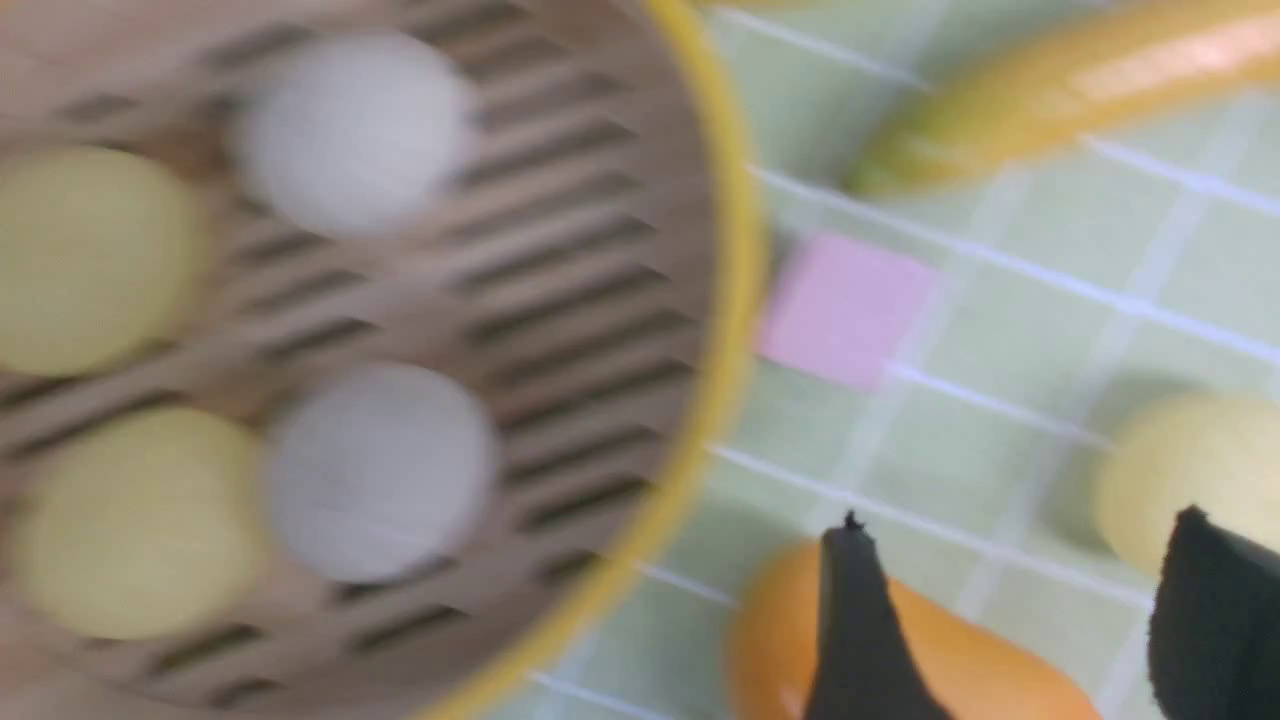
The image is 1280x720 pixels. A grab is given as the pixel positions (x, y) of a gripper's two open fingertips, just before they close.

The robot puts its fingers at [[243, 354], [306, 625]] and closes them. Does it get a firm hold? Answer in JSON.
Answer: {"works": true}

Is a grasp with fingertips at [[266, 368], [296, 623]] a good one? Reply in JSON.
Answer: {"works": true}

